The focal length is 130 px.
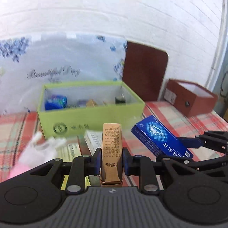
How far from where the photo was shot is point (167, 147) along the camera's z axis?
0.181 meters

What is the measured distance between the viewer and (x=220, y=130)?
49.2 cm

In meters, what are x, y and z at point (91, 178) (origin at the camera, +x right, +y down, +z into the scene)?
(-0.043, 0.122, 0.225)

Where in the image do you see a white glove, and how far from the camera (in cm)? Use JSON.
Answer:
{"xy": [43, 147], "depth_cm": 26.4}

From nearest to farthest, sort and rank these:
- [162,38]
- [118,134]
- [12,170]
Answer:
[118,134]
[12,170]
[162,38]

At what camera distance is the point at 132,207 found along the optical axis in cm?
4.6

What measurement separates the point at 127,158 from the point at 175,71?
24.41 inches

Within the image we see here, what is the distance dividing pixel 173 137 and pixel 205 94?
2.105ft

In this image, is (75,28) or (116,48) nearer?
(75,28)

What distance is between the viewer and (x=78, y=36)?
33.6 centimetres

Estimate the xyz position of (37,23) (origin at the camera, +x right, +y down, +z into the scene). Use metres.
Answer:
(-0.230, -0.277, 0.274)

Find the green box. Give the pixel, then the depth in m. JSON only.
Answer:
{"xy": [89, 112], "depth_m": 0.306}

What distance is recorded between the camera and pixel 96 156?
0.120m

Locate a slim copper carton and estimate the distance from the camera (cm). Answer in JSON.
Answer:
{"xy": [111, 151], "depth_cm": 13.9}

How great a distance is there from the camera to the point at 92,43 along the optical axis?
14.25 inches

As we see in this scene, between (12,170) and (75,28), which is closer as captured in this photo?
(12,170)

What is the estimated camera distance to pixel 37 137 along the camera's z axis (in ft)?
0.846

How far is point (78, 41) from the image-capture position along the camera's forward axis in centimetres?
34.4

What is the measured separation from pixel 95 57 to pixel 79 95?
140 mm

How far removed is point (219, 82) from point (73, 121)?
115.3cm
